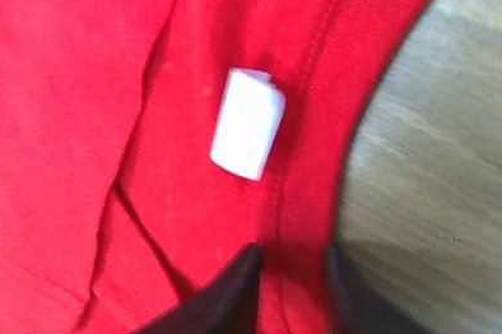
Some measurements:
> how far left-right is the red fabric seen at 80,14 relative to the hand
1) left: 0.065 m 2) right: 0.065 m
1
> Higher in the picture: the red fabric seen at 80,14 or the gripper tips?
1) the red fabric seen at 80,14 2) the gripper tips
1
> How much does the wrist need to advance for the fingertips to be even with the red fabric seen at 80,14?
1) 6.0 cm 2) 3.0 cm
1
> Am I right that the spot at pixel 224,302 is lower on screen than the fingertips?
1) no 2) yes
2
